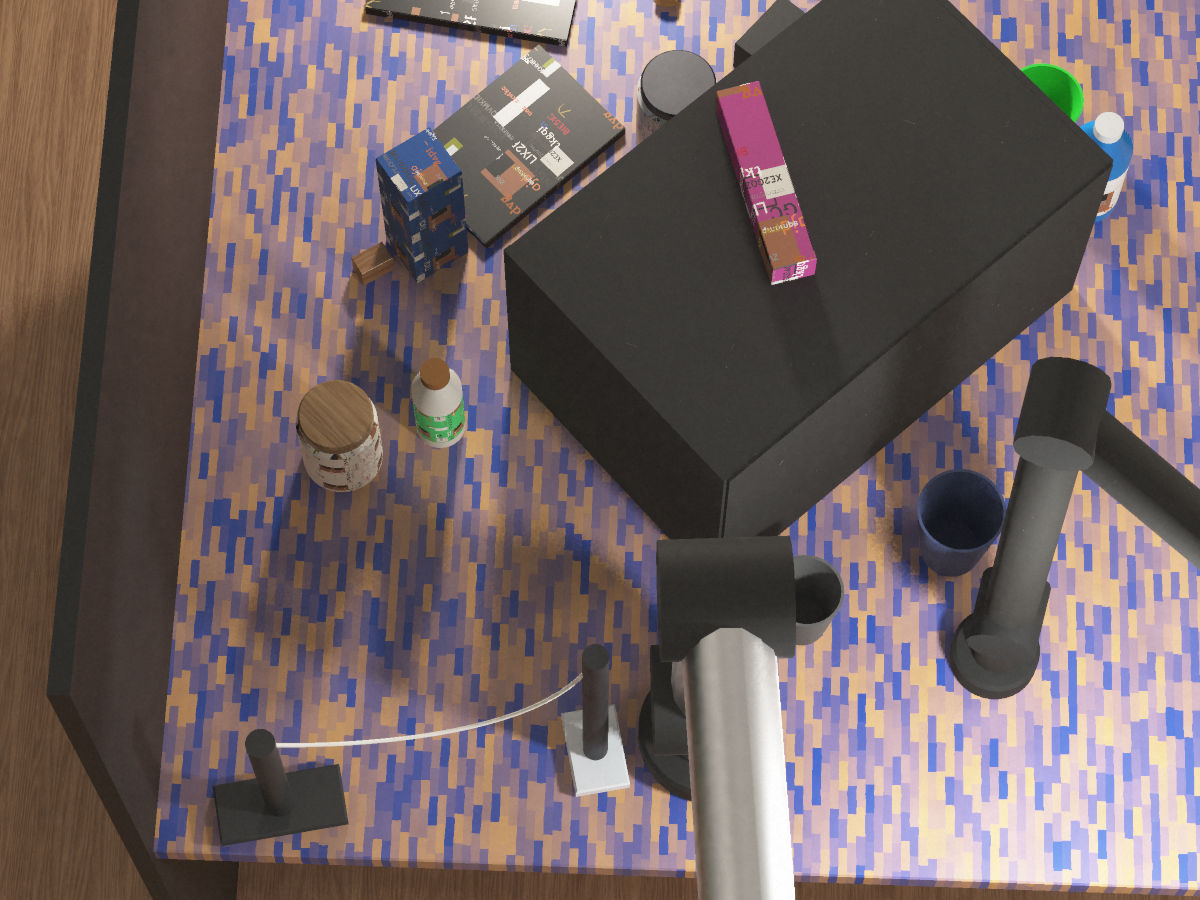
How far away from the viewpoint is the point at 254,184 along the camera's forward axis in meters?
3.545

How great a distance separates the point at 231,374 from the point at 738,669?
0.847 metres

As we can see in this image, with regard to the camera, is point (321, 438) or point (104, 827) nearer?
point (321, 438)

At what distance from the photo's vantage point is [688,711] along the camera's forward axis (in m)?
2.863

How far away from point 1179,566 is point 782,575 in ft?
2.274

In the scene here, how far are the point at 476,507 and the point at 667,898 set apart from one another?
0.787 metres

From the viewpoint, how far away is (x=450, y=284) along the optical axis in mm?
3502

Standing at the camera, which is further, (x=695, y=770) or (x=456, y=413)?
(x=456, y=413)

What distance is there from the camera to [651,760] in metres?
3.275

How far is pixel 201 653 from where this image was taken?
3.351 meters

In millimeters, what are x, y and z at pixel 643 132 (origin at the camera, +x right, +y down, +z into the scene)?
(46, -338, 3500)

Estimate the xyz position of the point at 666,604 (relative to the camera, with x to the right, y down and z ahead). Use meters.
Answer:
(0.058, 0.134, 2.844)

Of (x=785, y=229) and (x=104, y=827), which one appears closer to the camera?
(x=785, y=229)

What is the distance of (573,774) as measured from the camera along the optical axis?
3.290m

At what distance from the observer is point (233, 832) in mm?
3267

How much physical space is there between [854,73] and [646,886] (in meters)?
1.183

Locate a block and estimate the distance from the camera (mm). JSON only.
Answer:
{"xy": [372, 263], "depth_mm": 3479}

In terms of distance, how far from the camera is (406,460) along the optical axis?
3.428 meters
